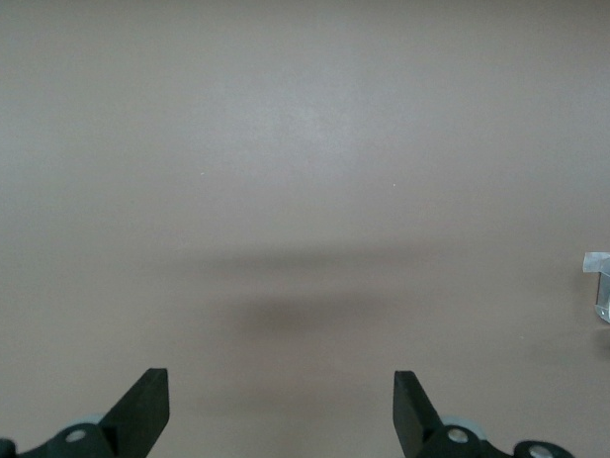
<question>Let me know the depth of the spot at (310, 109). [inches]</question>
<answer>21 inches.</answer>
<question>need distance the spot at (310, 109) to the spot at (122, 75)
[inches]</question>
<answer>11 inches.</answer>
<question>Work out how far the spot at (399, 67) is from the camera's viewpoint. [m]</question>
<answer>0.53 metres.</answer>
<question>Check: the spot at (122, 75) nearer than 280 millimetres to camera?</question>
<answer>No.</answer>
